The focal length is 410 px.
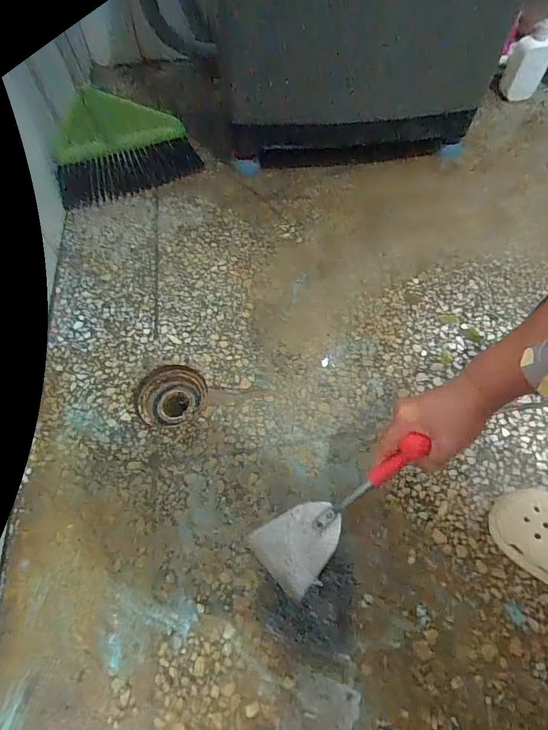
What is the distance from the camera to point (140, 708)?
0.425 metres

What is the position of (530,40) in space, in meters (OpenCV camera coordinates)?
(0.626, -0.794, 1.002)

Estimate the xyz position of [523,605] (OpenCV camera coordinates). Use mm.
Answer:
(285, 276, 469)

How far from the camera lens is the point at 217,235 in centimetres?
81.9

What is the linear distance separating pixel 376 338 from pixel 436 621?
1.292 feet

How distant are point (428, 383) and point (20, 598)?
605mm

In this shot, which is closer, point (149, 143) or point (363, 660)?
point (363, 660)

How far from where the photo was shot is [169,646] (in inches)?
17.86

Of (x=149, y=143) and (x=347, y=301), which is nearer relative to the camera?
(x=347, y=301)

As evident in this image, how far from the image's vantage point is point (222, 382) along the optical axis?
63.5 centimetres

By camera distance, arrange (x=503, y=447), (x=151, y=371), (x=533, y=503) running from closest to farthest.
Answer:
(x=533, y=503) < (x=503, y=447) < (x=151, y=371)

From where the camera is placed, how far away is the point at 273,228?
32.22 inches

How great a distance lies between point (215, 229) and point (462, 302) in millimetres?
491

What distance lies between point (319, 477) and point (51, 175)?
0.747 m

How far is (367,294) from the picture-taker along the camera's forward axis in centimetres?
72.3

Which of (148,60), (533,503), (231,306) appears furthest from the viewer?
(148,60)

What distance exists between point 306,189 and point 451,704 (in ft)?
2.834

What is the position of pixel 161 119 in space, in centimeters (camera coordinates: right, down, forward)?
(-23.2, -50.7, 84.7)

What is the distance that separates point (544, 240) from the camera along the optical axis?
0.783 metres

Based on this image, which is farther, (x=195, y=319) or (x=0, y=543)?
(x=195, y=319)

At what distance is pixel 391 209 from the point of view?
2.810 feet

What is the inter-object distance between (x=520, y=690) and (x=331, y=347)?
466 mm

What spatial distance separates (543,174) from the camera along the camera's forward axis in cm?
97.3
